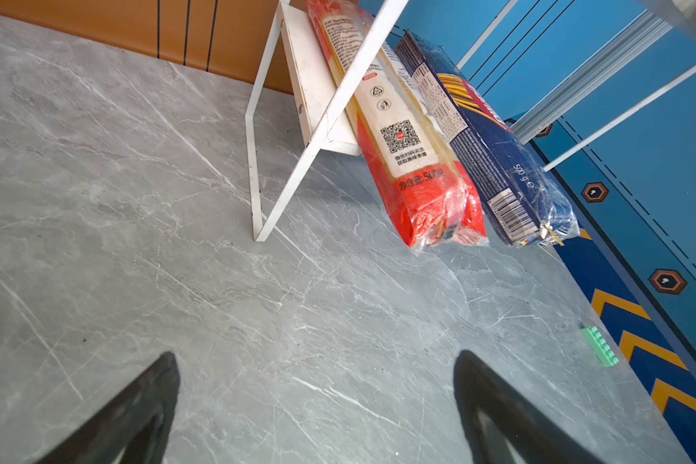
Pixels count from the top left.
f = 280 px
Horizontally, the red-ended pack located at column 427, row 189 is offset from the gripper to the right.
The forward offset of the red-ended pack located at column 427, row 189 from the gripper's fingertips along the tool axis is 11 cm.
